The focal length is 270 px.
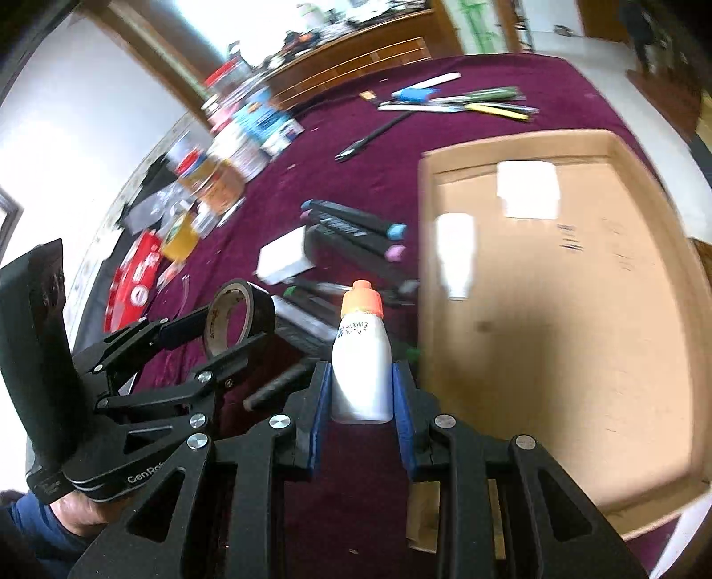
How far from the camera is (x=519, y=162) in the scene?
186 mm

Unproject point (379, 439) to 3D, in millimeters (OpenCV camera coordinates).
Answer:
(16, 100, 179)

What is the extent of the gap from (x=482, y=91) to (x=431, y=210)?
25.4 cm

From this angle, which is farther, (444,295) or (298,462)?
(444,295)

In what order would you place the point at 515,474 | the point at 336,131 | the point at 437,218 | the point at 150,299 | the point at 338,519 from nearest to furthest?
1. the point at 515,474
2. the point at 338,519
3. the point at 437,218
4. the point at 336,131
5. the point at 150,299

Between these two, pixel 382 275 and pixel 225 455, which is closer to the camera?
pixel 225 455

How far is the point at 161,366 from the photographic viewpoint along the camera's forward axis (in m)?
0.364

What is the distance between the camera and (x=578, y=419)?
0.115 metres

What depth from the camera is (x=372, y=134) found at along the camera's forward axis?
346 mm

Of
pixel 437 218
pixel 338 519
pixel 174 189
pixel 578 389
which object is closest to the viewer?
pixel 578 389

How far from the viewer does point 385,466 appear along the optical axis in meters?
0.167

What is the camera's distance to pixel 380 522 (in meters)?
0.148

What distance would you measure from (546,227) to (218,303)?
25.6 centimetres

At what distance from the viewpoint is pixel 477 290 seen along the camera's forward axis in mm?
187

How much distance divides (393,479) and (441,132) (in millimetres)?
377

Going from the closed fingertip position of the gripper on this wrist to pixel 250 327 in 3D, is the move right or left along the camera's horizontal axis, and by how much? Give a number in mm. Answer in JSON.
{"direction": "left", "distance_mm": 62}

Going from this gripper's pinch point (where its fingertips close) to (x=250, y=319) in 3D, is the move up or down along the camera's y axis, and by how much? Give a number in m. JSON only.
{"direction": "up", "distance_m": 0.026}

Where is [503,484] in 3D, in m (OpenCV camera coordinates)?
(0.043, 0.054, 0.059)

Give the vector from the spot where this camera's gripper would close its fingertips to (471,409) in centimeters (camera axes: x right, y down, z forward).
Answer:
(7.2, 3.3, 2.6)

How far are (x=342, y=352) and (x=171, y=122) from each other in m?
2.049

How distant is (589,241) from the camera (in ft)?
0.497

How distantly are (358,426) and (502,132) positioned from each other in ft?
1.141

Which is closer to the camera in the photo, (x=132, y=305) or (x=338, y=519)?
(x=338, y=519)

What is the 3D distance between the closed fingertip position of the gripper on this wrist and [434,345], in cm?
5.6

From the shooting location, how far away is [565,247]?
0.528 feet

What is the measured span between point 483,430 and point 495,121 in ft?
1.130

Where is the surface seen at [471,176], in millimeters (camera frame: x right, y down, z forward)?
(112, -122, 233)
